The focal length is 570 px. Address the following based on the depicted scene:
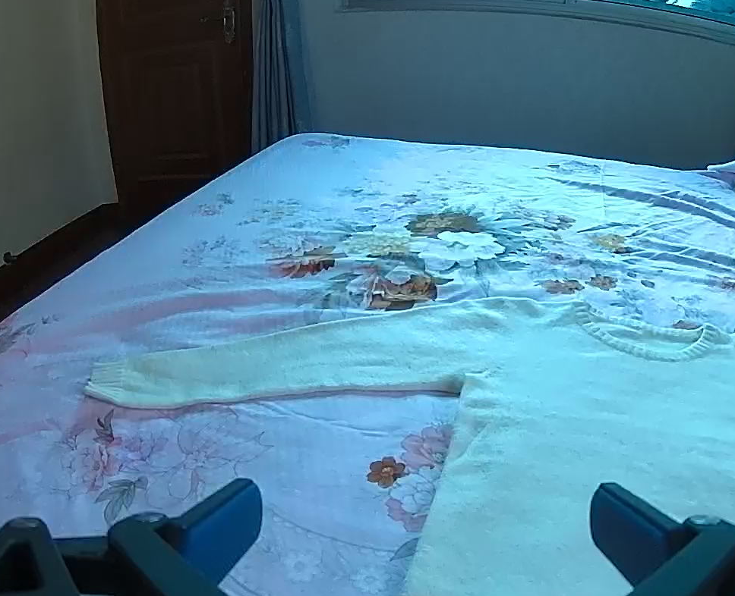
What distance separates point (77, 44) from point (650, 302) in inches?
106.77

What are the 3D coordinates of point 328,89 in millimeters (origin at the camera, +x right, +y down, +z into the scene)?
(-168, -830, 2143)

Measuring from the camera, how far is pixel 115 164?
263.0cm

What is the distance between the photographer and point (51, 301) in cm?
72.3

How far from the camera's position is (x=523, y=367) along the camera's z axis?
54.2 centimetres

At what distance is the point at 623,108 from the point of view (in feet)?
6.06

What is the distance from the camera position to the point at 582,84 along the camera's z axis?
186.7 cm

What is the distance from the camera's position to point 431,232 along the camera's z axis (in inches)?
34.80

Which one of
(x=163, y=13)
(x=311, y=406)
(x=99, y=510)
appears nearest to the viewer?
(x=99, y=510)

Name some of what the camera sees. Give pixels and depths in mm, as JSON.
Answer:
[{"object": "sweater", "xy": [602, 415], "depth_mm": 472}, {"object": "bed", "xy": [153, 447], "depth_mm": 479}]

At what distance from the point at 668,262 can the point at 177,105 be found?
223.3 cm

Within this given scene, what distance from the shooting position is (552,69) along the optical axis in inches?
74.07

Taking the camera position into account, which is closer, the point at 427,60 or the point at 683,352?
the point at 683,352

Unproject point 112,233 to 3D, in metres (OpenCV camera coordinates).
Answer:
(-1.216, -0.324, 2.493)

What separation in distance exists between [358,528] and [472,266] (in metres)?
0.46

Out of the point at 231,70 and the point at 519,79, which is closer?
the point at 519,79

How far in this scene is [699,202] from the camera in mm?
1005

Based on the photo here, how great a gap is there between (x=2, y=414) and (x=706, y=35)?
2.29 m
